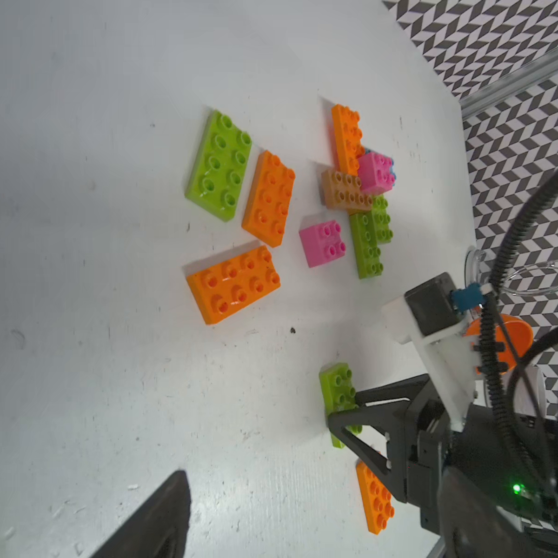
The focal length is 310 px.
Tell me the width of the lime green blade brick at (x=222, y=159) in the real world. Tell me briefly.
Approximately 1.4 inches.
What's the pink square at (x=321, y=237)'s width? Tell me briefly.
Maybe 1.4 inches.
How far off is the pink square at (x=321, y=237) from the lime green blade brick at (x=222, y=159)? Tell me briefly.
Around 3.8 inches.
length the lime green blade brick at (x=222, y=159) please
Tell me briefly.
About 2.6 inches, I think.
